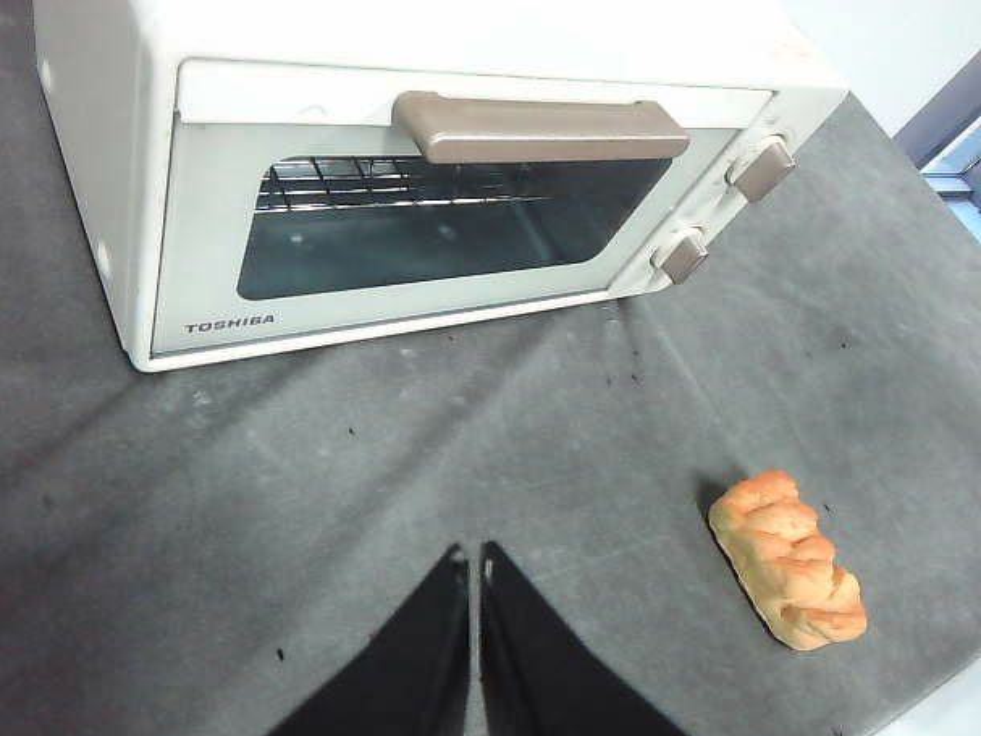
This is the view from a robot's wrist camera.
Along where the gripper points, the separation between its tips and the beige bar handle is 7 in.
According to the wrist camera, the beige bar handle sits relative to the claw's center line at 3 in up.
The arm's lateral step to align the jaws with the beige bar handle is 1 in right.
